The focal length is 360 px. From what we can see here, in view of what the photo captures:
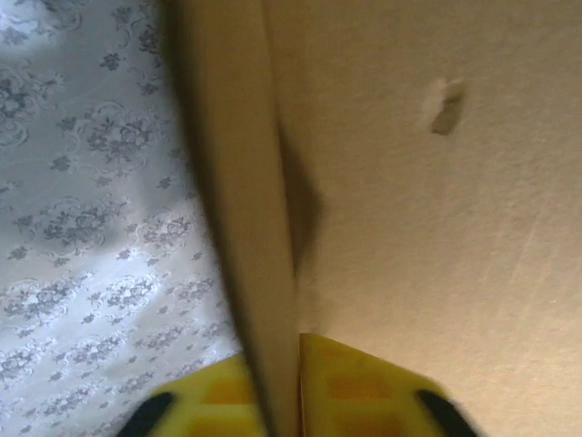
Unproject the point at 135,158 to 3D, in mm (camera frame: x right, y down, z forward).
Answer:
(-134, -51, 303)

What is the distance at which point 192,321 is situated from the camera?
491mm

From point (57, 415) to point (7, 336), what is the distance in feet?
0.564

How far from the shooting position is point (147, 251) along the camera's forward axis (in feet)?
1.216

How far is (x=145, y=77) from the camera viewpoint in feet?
0.886

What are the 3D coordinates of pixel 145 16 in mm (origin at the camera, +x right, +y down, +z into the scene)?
(-102, -141, 246)

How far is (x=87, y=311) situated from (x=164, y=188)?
0.519ft

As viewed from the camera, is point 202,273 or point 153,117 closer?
point 153,117

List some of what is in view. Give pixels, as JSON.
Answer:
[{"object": "thin cardboard wall", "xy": [250, 228]}]

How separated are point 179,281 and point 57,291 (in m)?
0.129

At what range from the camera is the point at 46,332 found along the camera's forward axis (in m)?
0.350

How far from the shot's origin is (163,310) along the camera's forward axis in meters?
0.441

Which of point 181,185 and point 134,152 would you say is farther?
point 181,185

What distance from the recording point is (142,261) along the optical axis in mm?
374

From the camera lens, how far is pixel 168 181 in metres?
0.337

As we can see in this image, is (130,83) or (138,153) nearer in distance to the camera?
(130,83)

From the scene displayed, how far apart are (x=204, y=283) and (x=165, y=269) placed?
69 millimetres

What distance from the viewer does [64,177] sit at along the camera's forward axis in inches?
10.82
